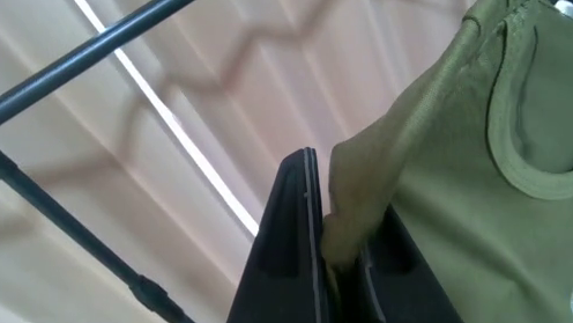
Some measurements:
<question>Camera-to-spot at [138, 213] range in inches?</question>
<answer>25.9in or so.</answer>
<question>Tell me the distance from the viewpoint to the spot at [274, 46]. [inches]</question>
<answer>Approximately 24.6in.</answer>
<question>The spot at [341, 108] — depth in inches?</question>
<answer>29.6in or so.</answer>
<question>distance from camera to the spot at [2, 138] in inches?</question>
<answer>The spot at [2, 138] sits about 19.8in away.</answer>
